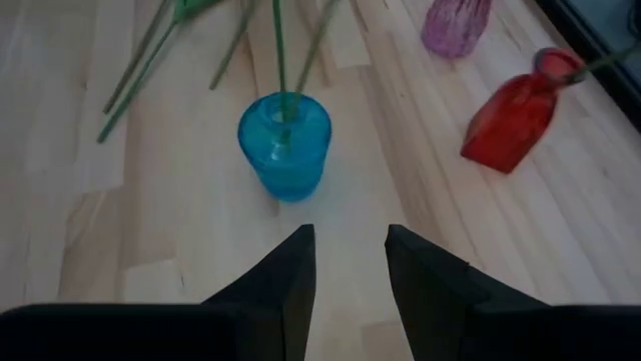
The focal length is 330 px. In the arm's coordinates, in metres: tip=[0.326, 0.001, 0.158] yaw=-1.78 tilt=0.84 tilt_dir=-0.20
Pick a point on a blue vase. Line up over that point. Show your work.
Blue vase: pixel (283, 145)
Going straight down, the gripper lands at: (339, 302)
Gap right in the picture ≈ -0.040 m
Gap up in the picture ≈ 0.097 m
Picture right, in the arm's axes = (cos(yaw), sin(yaw)) = (cos(-1.78), sin(-1.78)) = (-0.208, -0.978)
Picture up, in the arm's axes = (-sin(yaw), cos(yaw)) = (0.978, -0.208)
Move = gap right × picture right + gap up × picture up = -0.040 × (-0.208, -0.978) + 0.097 × (0.978, -0.208) = (0.103, 0.019) m
New position = tip + move = (0.326, 0.001) + (0.103, 0.019) = (0.429, 0.020) m
Distance to move = √(0.103² + 0.019²) = 0.105 m
Lined up before moving (within 0.02 m)? 0.105 ≥ 0.02, so no
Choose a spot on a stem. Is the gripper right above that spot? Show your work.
Stem: pixel (134, 88)
Going straight down, the gripper lands at: (339, 302)
Gap right in the picture ≈ -0.217 m
Gap up in the picture ≈ 0.216 m
Picture right, in the arm's axes = (cos(yaw), sin(yaw)) = (cos(-1.78), sin(-1.78)) = (-0.208, -0.978)
Picture up, in the arm's axes = (-sin(yaw), cos(yaw)) = (0.978, -0.208)
Move = gap right × picture right + gap up × picture up = -0.217 × (-0.208, -0.978) + 0.216 × (0.978, -0.208) = (0.256, 0.167) m
New position = tip + move = (0.326, 0.001) + (0.256, 0.167) = (0.582, 0.168) m
Distance to move = √(0.256² + 0.167²) = 0.306 m
Lined up (within 0.02 m)? 0.306 ≥ 0.02, so no
